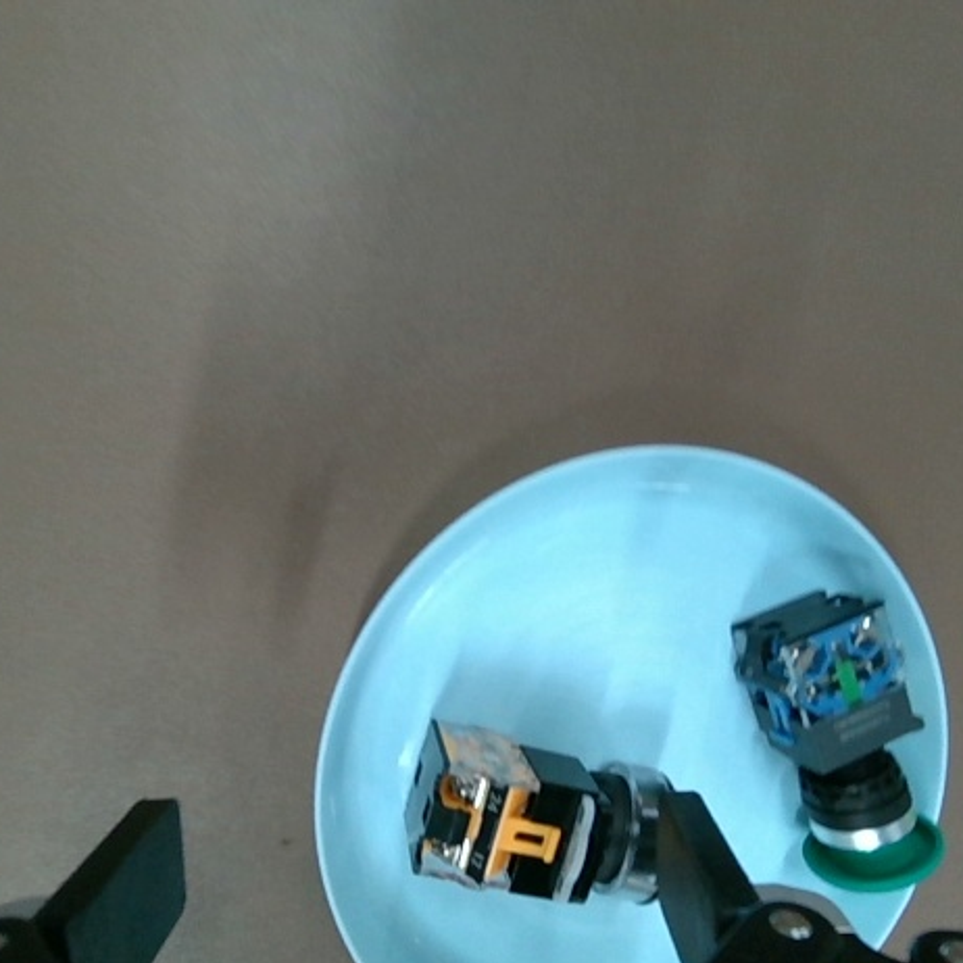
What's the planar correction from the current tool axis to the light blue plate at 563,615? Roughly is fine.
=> 1 inch right; 1 inch up
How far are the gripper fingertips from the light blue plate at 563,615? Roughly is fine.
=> roughly 3 inches
